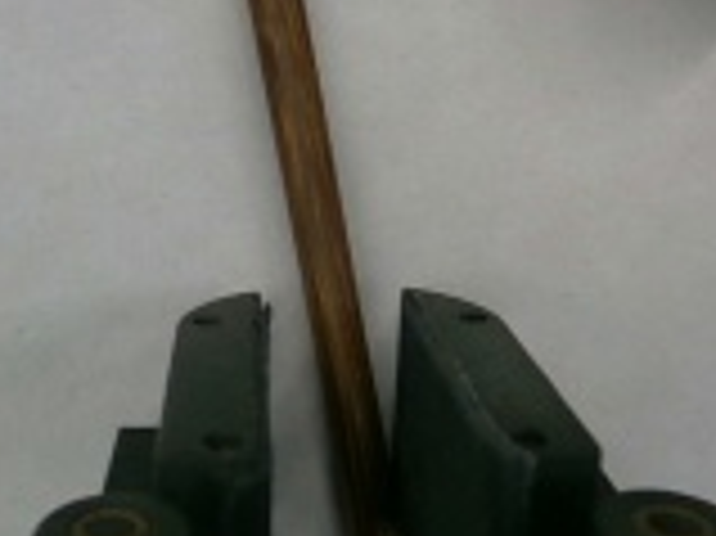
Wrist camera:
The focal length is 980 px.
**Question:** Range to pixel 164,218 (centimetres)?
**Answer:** I'd say 11.0 cm.

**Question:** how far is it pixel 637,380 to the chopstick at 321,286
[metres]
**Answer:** The distance is about 0.039 m.

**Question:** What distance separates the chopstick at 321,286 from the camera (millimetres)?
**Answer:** The depth is 110 mm.

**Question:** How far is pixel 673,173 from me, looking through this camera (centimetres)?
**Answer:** It's roughly 11.9 cm from the lens.

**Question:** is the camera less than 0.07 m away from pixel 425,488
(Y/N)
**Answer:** N

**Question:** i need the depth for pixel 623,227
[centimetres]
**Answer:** That's 11.8 cm.

